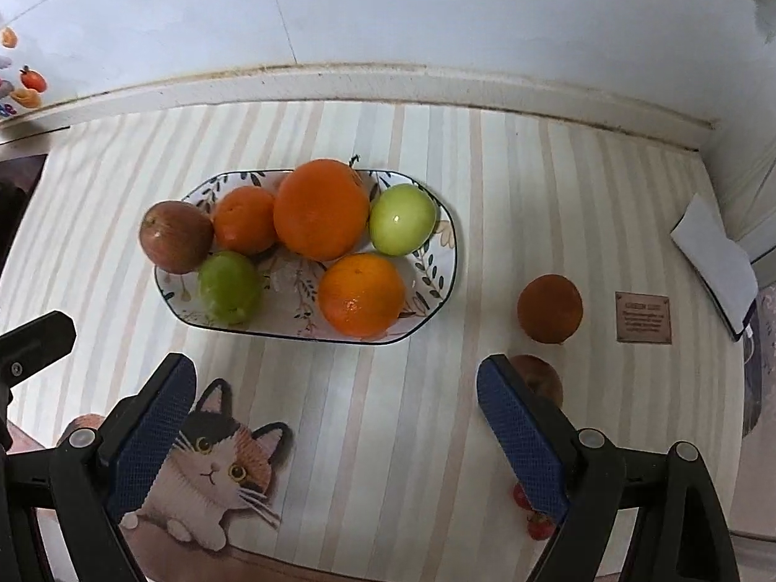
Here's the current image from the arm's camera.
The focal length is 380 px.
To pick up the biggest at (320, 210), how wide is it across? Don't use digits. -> Seventy-four millimetres
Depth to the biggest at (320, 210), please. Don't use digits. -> Two hundred eighty-one millimetres
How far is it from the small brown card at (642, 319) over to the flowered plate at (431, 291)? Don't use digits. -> Two hundred eighteen millimetres
